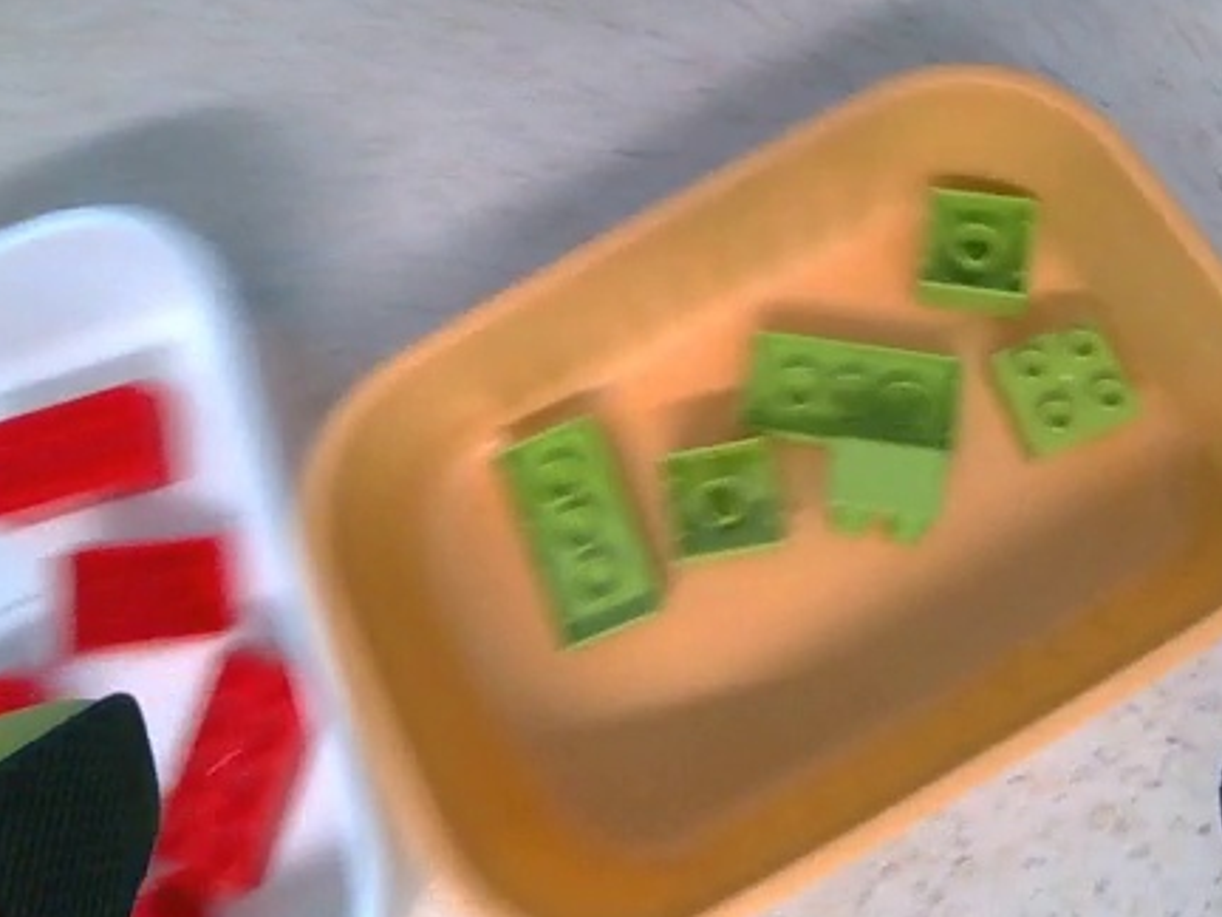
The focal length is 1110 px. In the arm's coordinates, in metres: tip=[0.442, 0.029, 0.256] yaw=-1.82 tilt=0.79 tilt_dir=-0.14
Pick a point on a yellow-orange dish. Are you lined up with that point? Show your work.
Yellow-orange dish: at (697, 788)
Spot straight below the gripper: (775, 729)
Error right in the picture ≈ -0.023 m
Error up in the picture ≈ -0.016 m
Picture right, in the arm's axes = (cos(yaw), sin(yaw)) = (cos(-1.82), sin(-1.82)) = (-0.247, -0.969)
Picture up, in the arm's axes = (-sin(yaw), cos(yaw)) = (0.969, -0.247)
Move = error right × picture right + error up × picture up = -0.023 × (-0.247, -0.969) + (-0.016) × (0.969, -0.247) = (-0.010, 0.026) m
Goal = tip + move = (0.442, 0.029) + (-0.010, 0.026) = (0.432, 0.055) m
Length of the move = √((-0.010)² + 0.026²) = 0.028 m
Lined up (within 0.02 m)? 0.028 ≥ 0.02, so no
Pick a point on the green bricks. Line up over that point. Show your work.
Green bricks: at (852, 391)
Spot straight below the gripper: (775, 729)
Error right in the picture ≈ 0.027 m
Error up in the picture ≈ 0.096 m
Picture right, in the arm's axes = (cos(yaw), sin(yaw)) = (cos(-1.82), sin(-1.82)) = (-0.247, -0.969)
Picture up, in the arm's axes = (-sin(yaw), cos(yaw)) = (0.969, -0.247)
Move = error right × picture right + error up × picture up = 0.027 × (-0.247, -0.969) + 0.096 × (0.969, -0.247) = (0.086, -0.050) m
Goal = tip + move = (0.442, 0.029) + (0.086, -0.050) = (0.528, -0.021) m
Length of the move = √(0.086² + (-0.050)²) = 0.099 m
Lined up before the move (within 0.02 m)? 0.099 ≥ 0.02, so no
